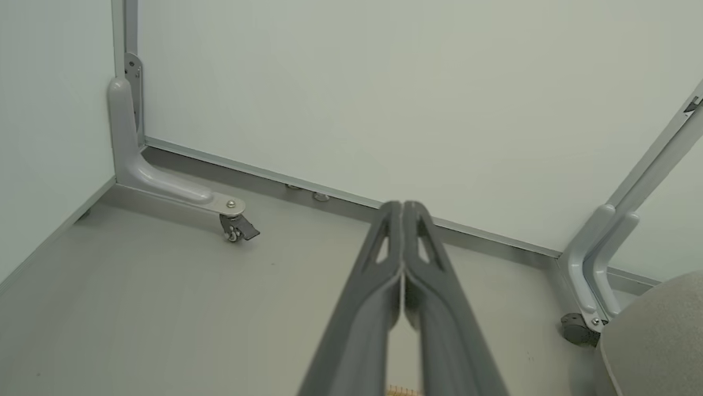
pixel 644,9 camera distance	56.1 cm
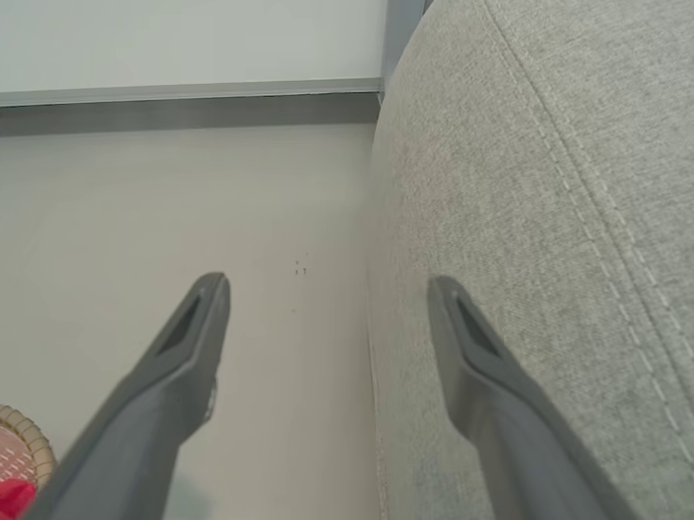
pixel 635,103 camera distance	15.6 cm
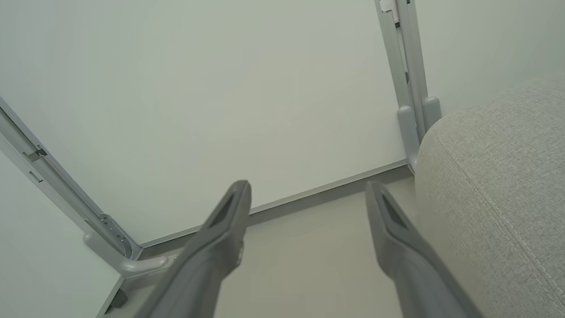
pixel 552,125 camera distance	28.5 cm
